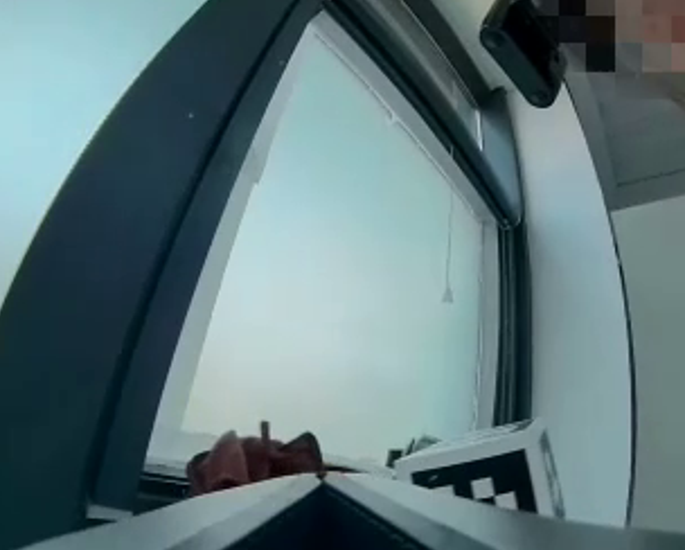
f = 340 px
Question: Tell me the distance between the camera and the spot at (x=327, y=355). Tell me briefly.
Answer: The depth is 46.3cm.

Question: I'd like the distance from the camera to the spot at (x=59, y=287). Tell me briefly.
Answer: The camera is 16.1cm from the spot at (x=59, y=287).

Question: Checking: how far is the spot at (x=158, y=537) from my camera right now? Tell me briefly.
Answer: Around 5.7cm.

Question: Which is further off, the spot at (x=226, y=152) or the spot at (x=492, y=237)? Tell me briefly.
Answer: The spot at (x=492, y=237) is the more distant one.

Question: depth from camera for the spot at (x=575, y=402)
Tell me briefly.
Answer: Depth: 71.8cm.

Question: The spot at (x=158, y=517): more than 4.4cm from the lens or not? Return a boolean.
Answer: true

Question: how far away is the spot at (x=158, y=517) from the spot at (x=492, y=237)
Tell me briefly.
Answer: About 105.7cm, straight-line.

